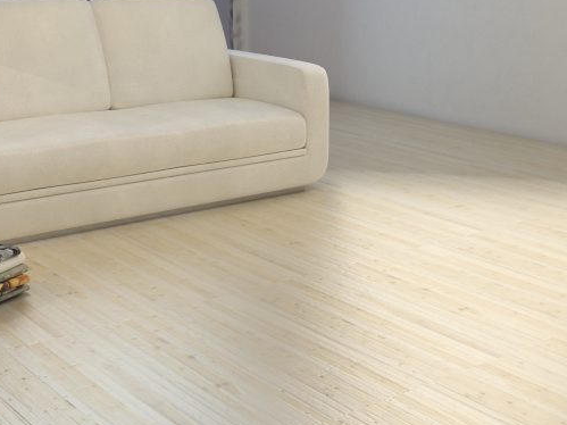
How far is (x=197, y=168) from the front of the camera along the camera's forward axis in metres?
4.24

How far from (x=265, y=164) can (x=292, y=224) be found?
1.45ft

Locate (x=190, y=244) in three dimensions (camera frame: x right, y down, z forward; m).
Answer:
(-0.35, 0.12, 3.84)

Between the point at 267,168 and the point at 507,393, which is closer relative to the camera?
the point at 507,393

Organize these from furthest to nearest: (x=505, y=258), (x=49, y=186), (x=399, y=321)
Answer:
1. (x=49, y=186)
2. (x=505, y=258)
3. (x=399, y=321)

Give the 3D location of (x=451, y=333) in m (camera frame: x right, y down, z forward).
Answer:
(0.50, 0.36, 2.95)

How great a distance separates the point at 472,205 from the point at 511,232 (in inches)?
17.2

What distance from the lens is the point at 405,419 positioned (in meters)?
2.43

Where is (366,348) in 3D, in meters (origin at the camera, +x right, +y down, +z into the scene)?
(0.24, 0.39, 2.86)

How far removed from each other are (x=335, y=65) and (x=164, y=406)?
4926mm

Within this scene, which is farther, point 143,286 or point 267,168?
point 267,168

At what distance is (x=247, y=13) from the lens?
795 cm

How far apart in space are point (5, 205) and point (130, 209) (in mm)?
511

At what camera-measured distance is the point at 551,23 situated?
5554 mm

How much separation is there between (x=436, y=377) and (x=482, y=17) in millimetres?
3756

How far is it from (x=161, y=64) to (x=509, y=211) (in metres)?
1.72

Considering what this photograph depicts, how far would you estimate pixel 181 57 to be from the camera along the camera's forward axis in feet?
15.5

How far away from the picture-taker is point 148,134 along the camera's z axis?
13.4 ft

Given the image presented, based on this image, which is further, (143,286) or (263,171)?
(263,171)

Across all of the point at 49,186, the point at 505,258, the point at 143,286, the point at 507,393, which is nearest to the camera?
the point at 507,393

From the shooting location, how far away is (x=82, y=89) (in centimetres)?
446

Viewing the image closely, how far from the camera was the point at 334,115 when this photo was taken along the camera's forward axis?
21.6 feet

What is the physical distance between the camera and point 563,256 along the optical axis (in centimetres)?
366
